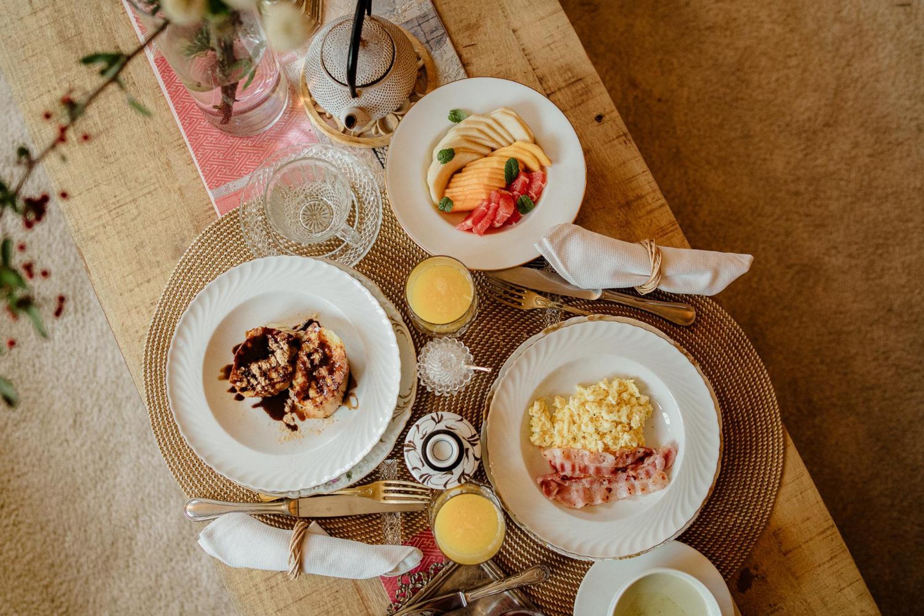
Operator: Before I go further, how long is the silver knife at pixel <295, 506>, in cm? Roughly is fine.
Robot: around 24 cm
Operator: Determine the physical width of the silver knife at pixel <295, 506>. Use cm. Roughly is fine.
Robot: I'd estimate 2 cm.
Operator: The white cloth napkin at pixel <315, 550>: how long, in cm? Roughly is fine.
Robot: It's 22 cm long.
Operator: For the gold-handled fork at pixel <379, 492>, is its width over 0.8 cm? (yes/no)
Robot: Yes.
